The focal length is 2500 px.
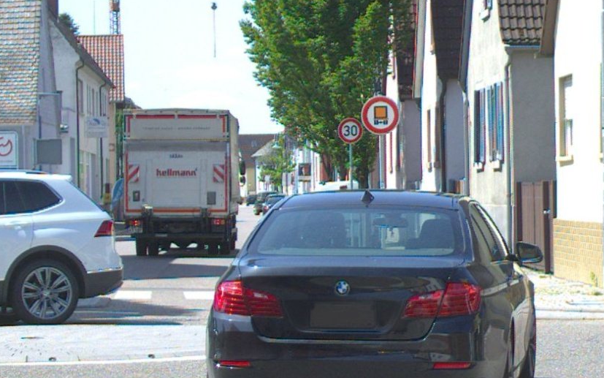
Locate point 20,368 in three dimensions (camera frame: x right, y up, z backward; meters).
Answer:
(-2.24, -1.43, -20.06)

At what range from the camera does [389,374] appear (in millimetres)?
14116

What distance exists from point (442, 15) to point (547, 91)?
62.1ft

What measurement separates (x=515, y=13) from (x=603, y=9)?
1170cm

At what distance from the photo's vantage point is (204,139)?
60.0m

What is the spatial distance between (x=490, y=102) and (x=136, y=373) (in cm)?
3480

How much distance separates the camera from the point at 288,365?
564 inches

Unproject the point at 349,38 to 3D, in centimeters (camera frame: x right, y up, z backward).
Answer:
(114, 355, -5958)

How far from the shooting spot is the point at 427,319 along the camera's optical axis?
14205mm

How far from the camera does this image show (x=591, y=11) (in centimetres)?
3870

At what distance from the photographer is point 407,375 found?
14.2 meters

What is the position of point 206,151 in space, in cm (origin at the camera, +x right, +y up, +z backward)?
(-228, 88, -6000)

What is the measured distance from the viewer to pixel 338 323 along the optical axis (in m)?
14.3

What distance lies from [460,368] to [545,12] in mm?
32861

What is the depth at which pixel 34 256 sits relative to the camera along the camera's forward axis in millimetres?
26335

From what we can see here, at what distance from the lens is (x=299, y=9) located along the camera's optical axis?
60507mm
